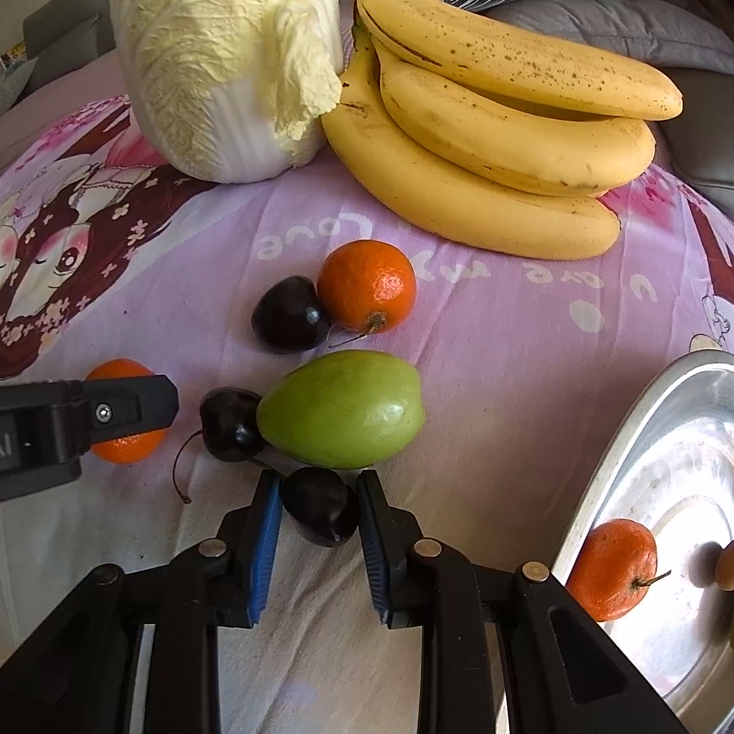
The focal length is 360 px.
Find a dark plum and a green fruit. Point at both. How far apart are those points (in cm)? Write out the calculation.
Dark plum: at (290, 320), depth ~ 13.0 cm
Green fruit: at (345, 410), depth ~ 10.5 cm
Difference in the image plane ~ 3.6 cm
Depth difference = 13.0 - 10.5 = 2.5 cm
Total distance = sqrt(difference in the image plane**2 + depth difference**2) = sqrt(3.6**2 + 2.5**2) = 4.4 cm
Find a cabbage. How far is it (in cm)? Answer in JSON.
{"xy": [248, 93], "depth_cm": 11.0}
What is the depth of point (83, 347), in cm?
16.2
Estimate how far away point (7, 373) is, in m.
0.17
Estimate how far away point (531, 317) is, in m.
0.13
